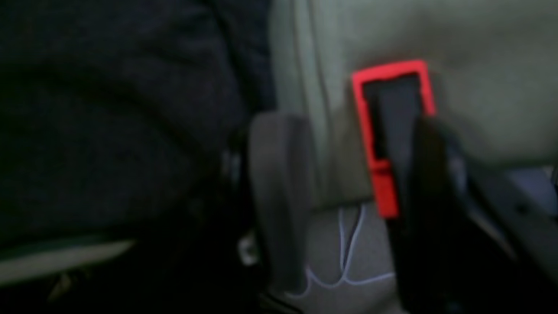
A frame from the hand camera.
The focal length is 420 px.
Query: Let me check the distance from the point at 514,166 to the point at 345,66. Measure in inches. Round it. Write numbers in words.
Result: three inches
Query: Which is further into the scene, the point at 9,96 or the point at 514,166?
Result: the point at 9,96
Query: How far is the point at 345,66 from where the picture was taken? Measure in inches. Round it. Write numbers in words.
Result: six inches
Query: Tell me which of the point at 123,50 and the point at 437,40 sits nearer to the lens.
Result: the point at 437,40
Query: Between the point at 478,27 and the point at 123,50, what's the distance? Measure in inches. Round it. Write numbers in words.
Result: five inches
Query: How far into the scene is the point at 478,27, counting from the camera? Measure in inches. Round it. Write numbers in words.
Result: six inches
